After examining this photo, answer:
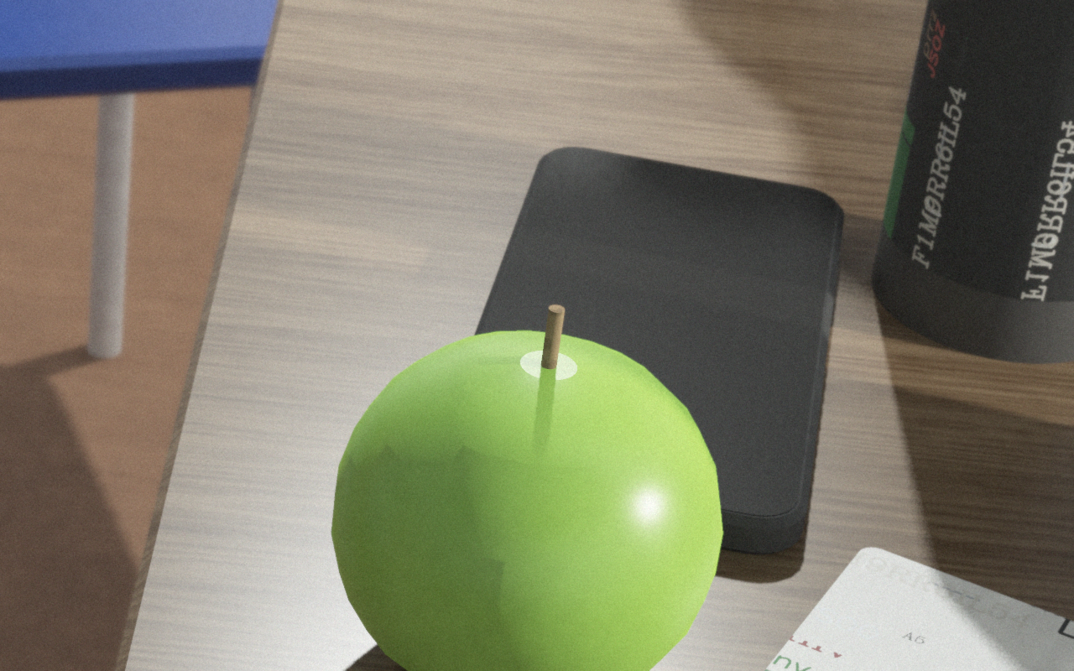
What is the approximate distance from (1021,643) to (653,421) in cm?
9.4

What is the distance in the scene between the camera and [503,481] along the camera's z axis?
40.4 centimetres

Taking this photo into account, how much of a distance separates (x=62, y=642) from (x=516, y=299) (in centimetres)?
144.5

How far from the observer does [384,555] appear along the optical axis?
41.2cm

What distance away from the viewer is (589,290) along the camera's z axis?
548mm

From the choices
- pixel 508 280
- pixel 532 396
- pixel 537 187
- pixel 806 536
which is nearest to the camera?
pixel 532 396

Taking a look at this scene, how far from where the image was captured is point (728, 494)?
487 millimetres

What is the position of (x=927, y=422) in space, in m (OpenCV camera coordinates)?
(0.078, 0.017, 0.535)

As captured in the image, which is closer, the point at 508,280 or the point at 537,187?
the point at 508,280

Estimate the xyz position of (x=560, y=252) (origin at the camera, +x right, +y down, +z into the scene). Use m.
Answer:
(0.005, -0.017, 0.561)

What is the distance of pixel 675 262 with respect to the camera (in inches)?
22.19

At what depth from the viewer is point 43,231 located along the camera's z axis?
2456 millimetres

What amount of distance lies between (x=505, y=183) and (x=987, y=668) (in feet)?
0.622

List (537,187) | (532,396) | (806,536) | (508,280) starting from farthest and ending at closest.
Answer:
(537,187)
(508,280)
(806,536)
(532,396)

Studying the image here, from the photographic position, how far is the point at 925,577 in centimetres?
48.5

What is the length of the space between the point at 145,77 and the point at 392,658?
4.372ft

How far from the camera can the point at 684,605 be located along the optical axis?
0.419 metres

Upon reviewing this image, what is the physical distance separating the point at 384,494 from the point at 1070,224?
193 millimetres

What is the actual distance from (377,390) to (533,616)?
0.402ft

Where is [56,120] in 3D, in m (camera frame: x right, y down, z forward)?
(-0.475, -0.213, 2.659)

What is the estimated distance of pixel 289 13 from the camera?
2.210ft

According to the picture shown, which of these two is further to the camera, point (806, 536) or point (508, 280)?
point (508, 280)

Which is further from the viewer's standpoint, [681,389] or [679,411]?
[681,389]
